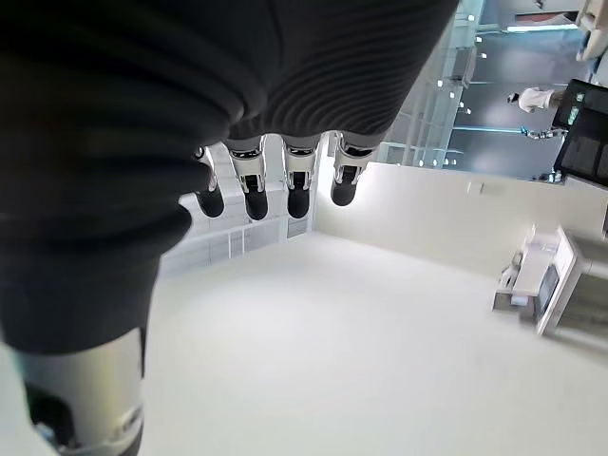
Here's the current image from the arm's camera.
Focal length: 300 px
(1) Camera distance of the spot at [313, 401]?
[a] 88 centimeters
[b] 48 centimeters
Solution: a
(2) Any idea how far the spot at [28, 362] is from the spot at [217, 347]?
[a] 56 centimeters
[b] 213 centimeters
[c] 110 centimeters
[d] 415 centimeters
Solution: c
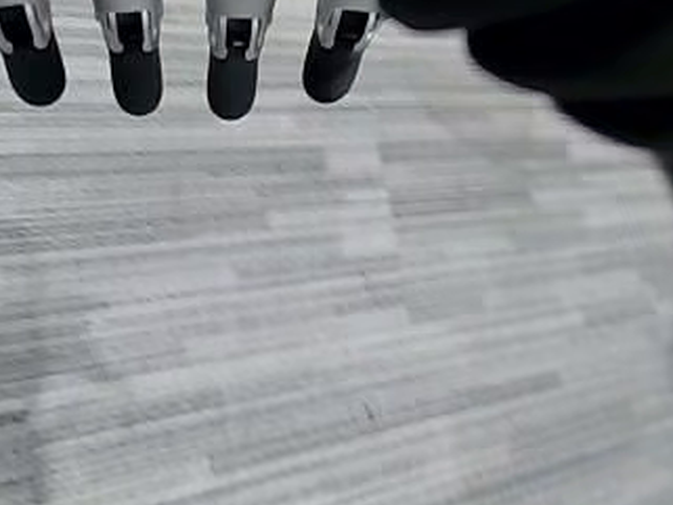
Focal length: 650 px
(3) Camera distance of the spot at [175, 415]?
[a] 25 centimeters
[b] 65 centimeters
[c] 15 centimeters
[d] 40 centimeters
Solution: b
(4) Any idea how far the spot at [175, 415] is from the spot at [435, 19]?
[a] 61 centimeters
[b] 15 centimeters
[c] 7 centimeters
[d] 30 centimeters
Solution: a
